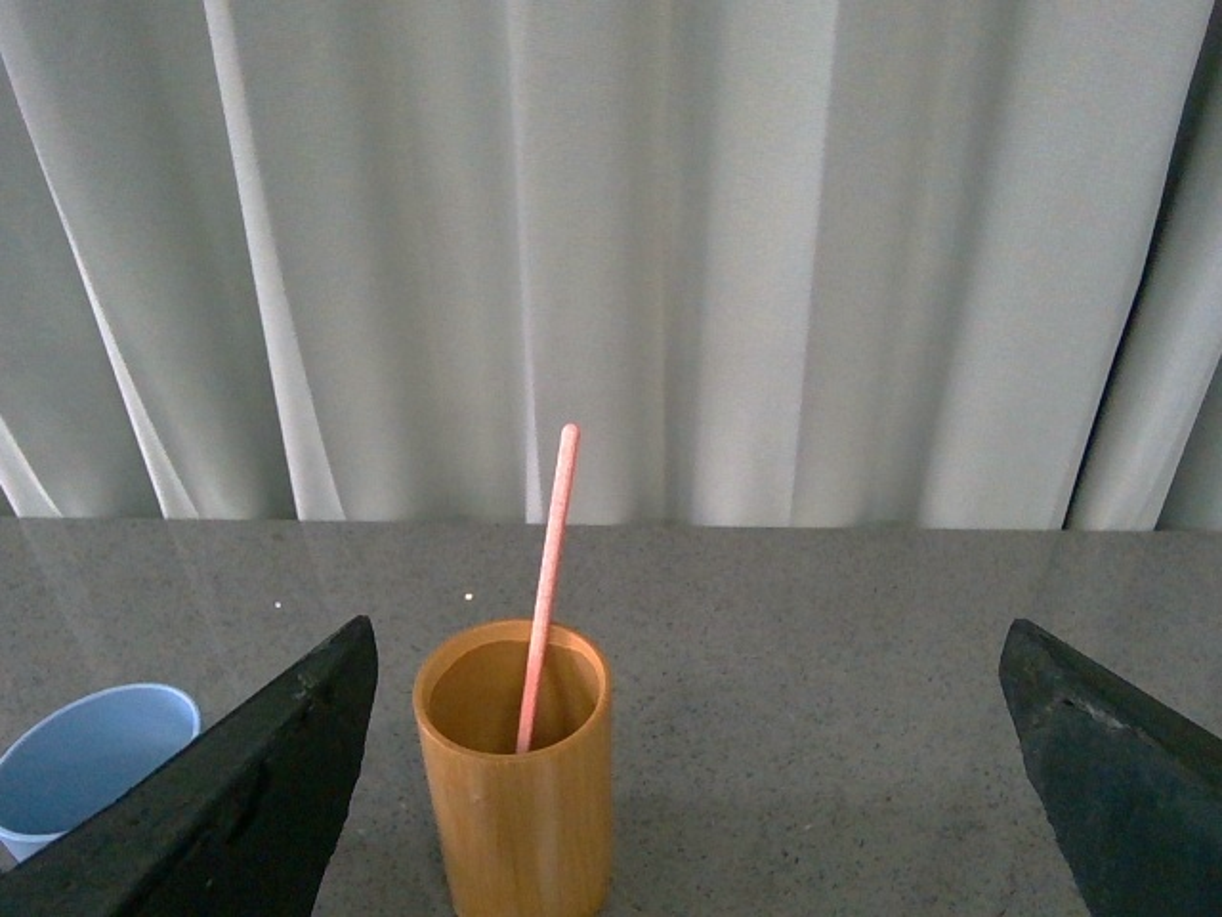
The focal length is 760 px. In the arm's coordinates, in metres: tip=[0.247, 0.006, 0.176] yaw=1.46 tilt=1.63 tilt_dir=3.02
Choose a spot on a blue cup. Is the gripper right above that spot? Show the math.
Blue cup: pixel (111, 736)
Going straight down, the gripper lands: below the picture
Offset right in the picture ≈ -0.241 m
Offset up in the picture ≈ 0.172 m
Picture right, in the arm's axes = (cos(yaw), sin(yaw)) = (cos(1.46), sin(1.46)) = (0.111, 0.994)
Picture up, in the arm's axes = (-sin(yaw), cos(yaw)) = (-0.994, 0.111)
Move = offset right · picture right + offset up · picture up = -0.241 · (0.111, 0.994) + 0.172 · (-0.994, 0.111) = (-0.198, -0.220) m
Goal = tip + move = (0.247, 0.006) + (-0.198, -0.220) = (0.049, -0.214) m
Length of the move = √((-0.198)² + (-0.220)²) = 0.296 m
Lined up (within 0.02 m)? 0.296 ≥ 0.02, so no
